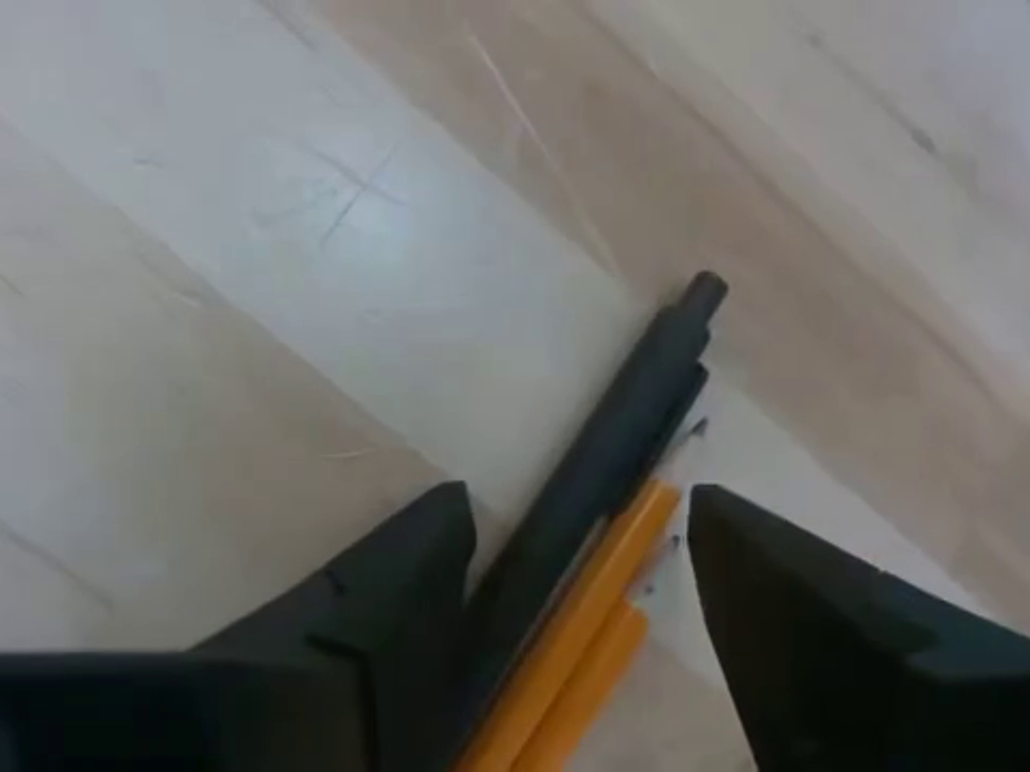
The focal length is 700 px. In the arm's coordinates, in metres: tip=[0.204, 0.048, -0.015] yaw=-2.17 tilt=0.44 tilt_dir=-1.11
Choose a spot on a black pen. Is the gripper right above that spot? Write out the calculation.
Black pen: at (623, 440)
Going straight down, the gripper lands at: (575, 507)
Offset right in the image ≈ 0.008 m
Offset up in the image ≈ 0.011 m
Image right, in the arm's axes = (cos(yaw), sin(yaw)) = (cos(-2.17), sin(-2.17)) = (-0.564, -0.826)
Image up, in the arm's axes = (-sin(yaw), cos(yaw)) = (0.826, -0.564)
Move = offset right * image right + offset up * image up = 0.008 * (-0.564, -0.826) + 0.011 * (0.826, -0.564) = (0.005, -0.013) m
Target = tip + move = (0.204, 0.048) + (0.005, -0.013) = (0.209, 0.035) m
Length of the move = sqrt(0.005^2 + (-0.013)^2) = 0.014 m
Lined up (within 0.02 m)? 0.014 < 0.02, so yes
